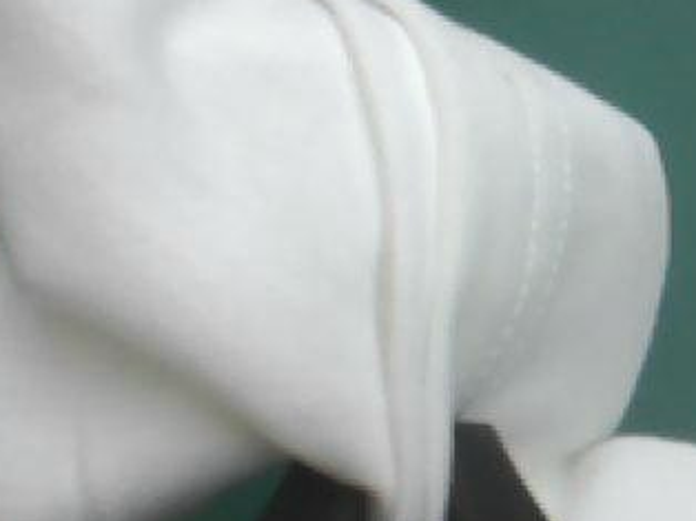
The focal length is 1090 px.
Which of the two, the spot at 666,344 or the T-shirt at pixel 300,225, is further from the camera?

The spot at 666,344

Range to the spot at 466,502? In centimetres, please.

9.7 centimetres

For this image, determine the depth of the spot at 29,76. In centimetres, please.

11.9 centimetres

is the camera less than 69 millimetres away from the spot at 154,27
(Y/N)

N

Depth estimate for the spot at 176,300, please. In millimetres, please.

113 millimetres

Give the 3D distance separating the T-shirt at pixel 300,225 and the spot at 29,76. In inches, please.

1.3 inches

